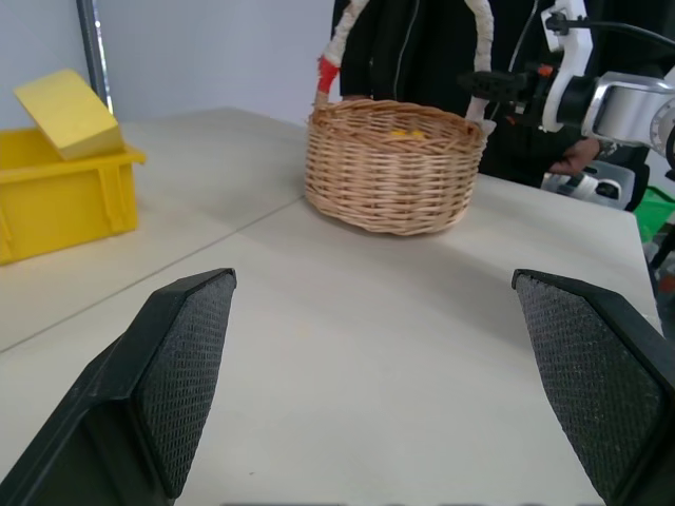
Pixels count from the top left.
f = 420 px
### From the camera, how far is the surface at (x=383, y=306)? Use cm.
34.1cm

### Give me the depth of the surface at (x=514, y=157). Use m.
0.819m

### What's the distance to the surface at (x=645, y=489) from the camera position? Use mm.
62mm

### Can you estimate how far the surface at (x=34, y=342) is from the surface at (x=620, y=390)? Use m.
0.323m

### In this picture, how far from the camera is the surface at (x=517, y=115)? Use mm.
414mm

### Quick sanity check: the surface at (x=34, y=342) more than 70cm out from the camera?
no

